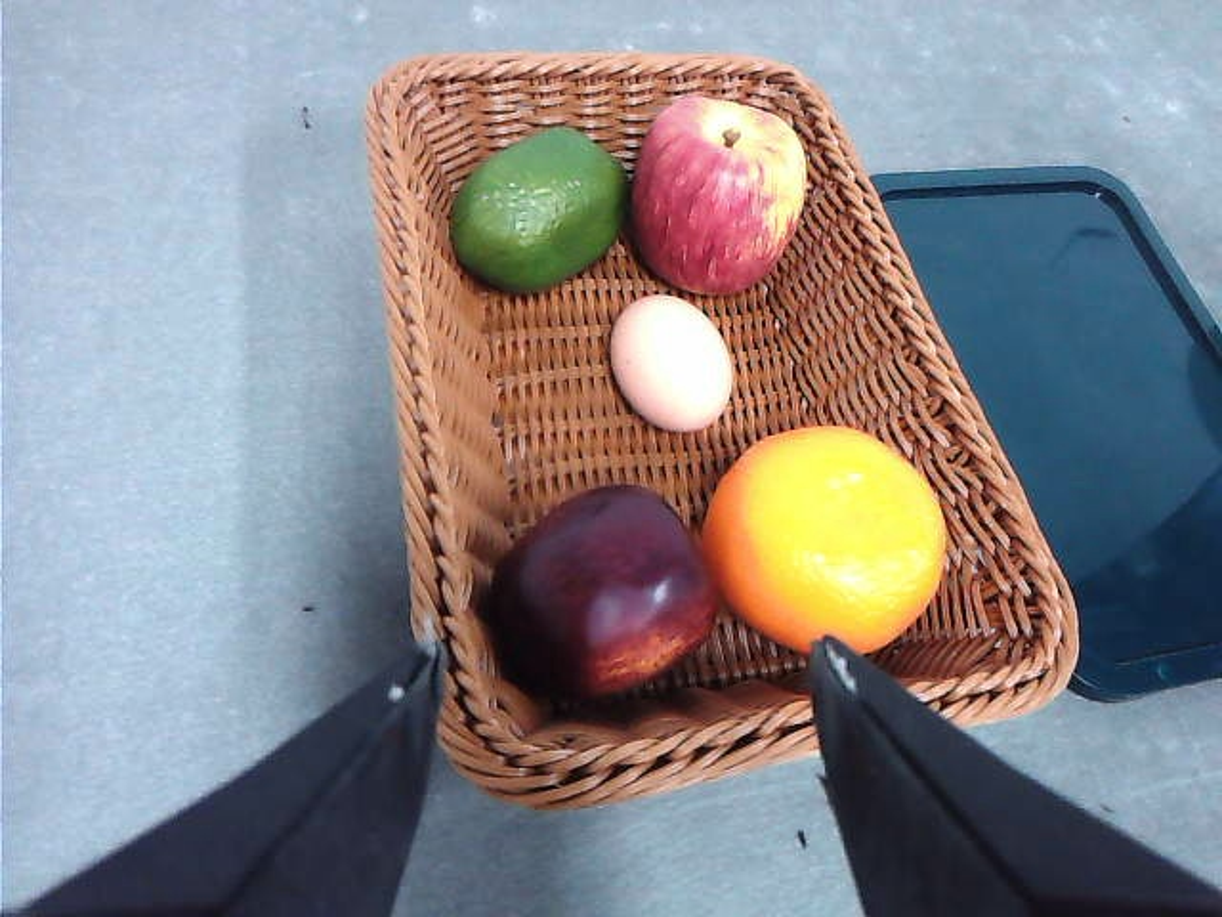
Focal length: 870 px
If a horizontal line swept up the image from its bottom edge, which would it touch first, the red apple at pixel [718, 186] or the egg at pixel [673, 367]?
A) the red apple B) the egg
B
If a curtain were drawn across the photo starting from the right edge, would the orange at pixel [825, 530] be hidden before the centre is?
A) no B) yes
B
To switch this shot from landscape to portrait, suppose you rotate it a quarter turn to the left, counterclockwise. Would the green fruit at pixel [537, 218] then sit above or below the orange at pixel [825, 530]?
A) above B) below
B
